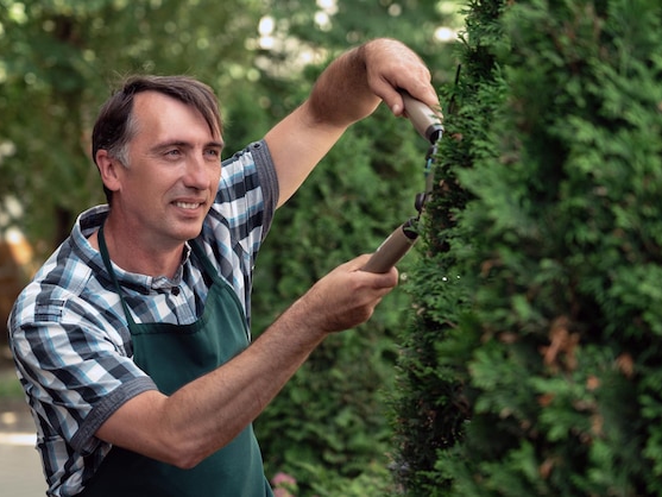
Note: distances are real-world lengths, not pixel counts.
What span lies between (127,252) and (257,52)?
11552 mm

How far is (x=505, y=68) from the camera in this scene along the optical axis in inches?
66.5

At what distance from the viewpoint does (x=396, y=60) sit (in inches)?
104

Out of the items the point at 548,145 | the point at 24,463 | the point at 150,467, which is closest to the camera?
the point at 548,145

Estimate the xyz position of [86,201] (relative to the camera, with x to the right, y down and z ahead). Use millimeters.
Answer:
(-3027, -580, 12843)

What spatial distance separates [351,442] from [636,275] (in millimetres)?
4100

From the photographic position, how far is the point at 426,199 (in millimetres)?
2120

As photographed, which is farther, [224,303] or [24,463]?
[24,463]

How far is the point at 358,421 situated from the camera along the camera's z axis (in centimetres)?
537

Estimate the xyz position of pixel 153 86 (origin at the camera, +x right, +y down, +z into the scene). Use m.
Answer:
(-0.49, -0.45, 2.90)

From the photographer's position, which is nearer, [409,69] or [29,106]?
[409,69]

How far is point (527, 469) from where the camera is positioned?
4.84ft

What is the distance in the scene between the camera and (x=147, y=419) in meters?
2.33

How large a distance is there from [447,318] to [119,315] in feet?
3.56

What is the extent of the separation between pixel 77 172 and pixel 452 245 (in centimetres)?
1175

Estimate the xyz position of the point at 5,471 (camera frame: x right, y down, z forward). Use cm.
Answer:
(-258, 176, 823)

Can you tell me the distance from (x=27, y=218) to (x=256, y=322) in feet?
29.6

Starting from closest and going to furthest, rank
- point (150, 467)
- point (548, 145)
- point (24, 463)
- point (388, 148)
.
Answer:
1. point (548, 145)
2. point (150, 467)
3. point (388, 148)
4. point (24, 463)

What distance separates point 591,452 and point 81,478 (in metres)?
1.57

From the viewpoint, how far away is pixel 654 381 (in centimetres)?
140

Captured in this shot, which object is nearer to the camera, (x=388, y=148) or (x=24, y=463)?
(x=388, y=148)

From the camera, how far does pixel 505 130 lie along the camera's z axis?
1606 mm

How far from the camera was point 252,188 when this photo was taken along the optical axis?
127 inches
